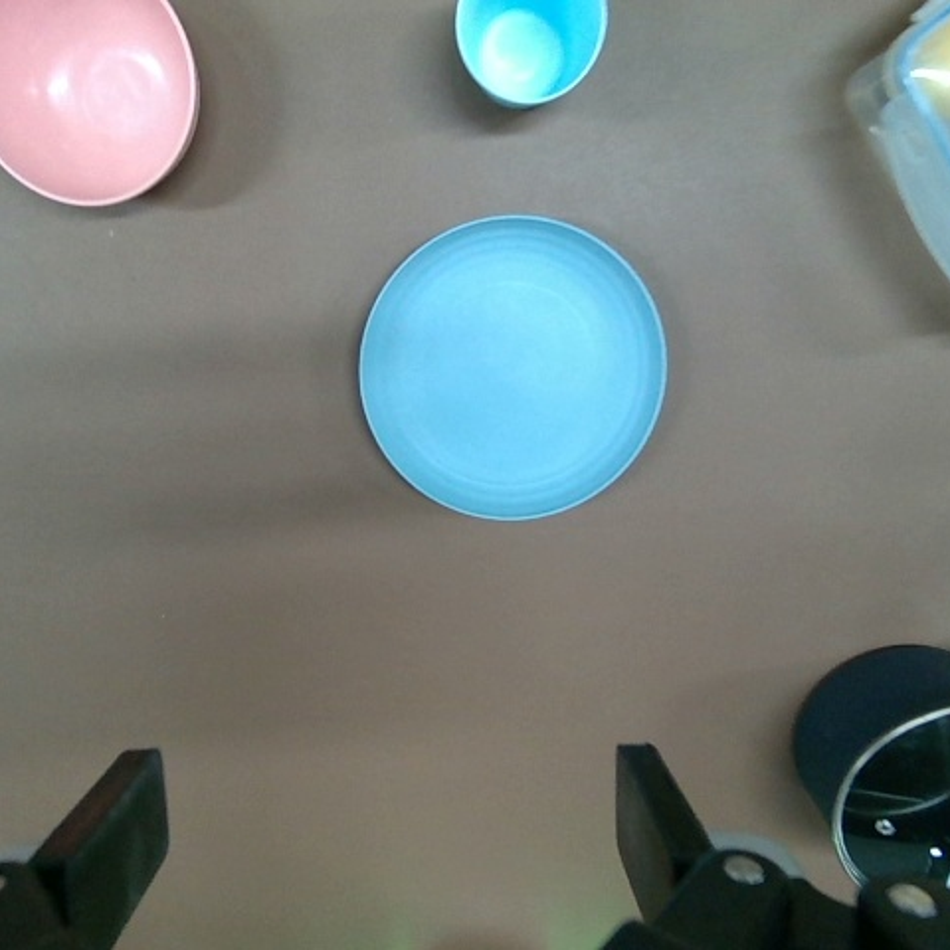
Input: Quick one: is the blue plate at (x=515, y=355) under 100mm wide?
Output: no
